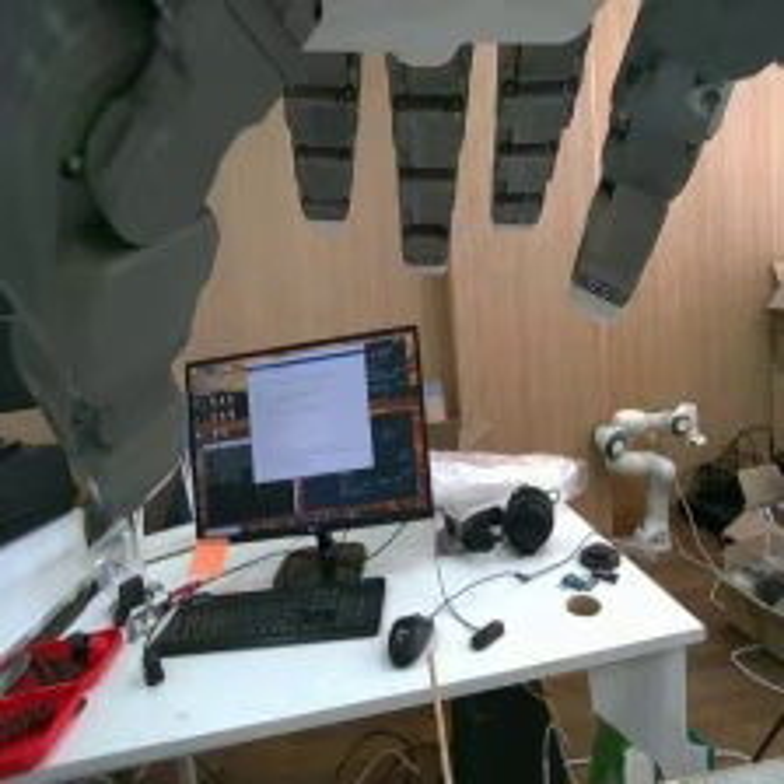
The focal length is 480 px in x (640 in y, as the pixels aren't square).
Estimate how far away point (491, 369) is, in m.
2.548
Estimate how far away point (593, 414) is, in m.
2.632
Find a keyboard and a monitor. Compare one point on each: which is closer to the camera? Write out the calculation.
Keyboard: pixel (348, 610), depth: about 90.2 cm
Monitor: pixel (313, 439), depth: about 106.2 cm
Compare the depths: 90.2 < 106.2
Closer: keyboard
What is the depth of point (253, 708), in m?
0.726
